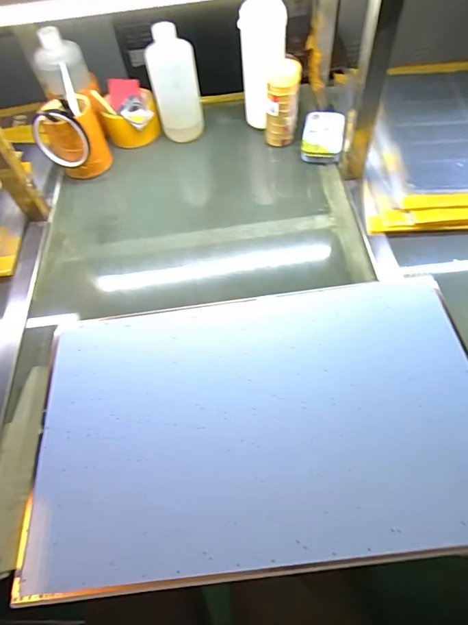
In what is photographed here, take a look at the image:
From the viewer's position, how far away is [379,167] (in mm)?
601

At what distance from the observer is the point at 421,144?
629 mm

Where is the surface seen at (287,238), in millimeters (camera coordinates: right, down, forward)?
(77, -106, 555)

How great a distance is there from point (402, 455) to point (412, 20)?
6.158 ft

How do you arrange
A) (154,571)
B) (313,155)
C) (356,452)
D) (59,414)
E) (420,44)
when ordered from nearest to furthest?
(154,571) → (356,452) → (59,414) → (313,155) → (420,44)

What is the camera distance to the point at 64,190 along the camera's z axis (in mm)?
645

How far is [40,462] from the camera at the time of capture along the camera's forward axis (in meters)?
0.409

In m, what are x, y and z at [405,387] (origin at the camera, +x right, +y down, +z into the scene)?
(0.191, 0.084, 0.429)

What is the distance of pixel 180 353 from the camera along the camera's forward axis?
0.464 metres

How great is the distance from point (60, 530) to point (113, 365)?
0.175m

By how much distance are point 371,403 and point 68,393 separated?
0.347 meters

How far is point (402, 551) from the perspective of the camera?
35.0cm

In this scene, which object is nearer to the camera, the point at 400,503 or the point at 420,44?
the point at 400,503

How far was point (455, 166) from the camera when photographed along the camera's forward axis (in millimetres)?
594

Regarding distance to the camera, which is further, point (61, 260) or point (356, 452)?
point (61, 260)

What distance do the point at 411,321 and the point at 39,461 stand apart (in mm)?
452

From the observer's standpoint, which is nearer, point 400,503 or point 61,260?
point 400,503

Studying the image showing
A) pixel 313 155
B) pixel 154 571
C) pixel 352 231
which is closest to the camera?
pixel 154 571

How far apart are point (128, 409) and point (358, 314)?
29.8 centimetres

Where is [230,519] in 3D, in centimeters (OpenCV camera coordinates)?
(-0.3, 20.1, 37.5)

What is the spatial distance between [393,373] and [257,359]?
0.156 m

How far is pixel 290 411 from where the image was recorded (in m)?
0.420

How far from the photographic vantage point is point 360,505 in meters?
0.368
